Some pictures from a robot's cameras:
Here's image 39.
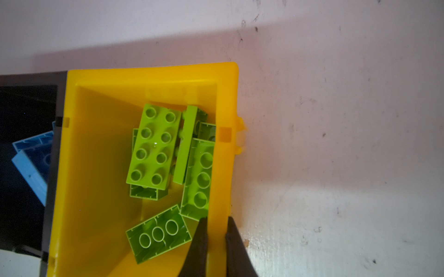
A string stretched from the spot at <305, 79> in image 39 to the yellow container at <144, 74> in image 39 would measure 13.2 cm.
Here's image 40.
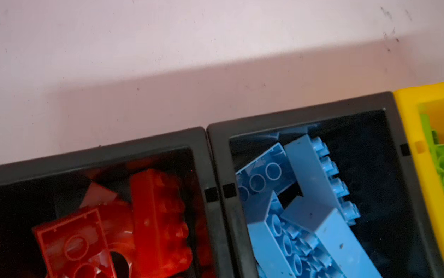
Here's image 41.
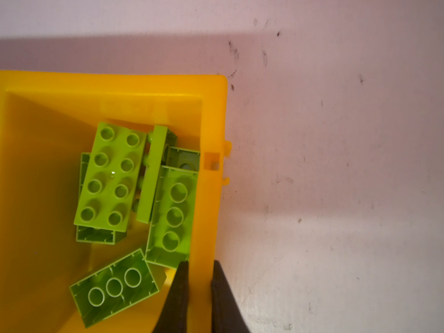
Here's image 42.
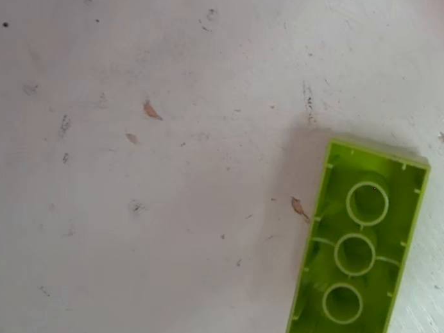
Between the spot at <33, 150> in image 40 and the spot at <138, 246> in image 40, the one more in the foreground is the spot at <138, 246> in image 40.
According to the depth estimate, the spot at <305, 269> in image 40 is 16.5 cm from the camera.
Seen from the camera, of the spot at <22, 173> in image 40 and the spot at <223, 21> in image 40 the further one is the spot at <223, 21> in image 40.
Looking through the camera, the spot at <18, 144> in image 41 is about 9.0 cm away.
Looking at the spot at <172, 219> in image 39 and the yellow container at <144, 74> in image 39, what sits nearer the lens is the yellow container at <144, 74> in image 39.
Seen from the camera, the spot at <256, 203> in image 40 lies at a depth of 16.9 cm.
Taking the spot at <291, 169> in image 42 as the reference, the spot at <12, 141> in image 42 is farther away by 4.2 cm.
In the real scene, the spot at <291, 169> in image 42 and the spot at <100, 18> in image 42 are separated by 8.3 cm, point to point.
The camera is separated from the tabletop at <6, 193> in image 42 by 19.9 cm.
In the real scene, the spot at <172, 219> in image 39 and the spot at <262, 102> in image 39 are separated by 12.9 cm, point to point.
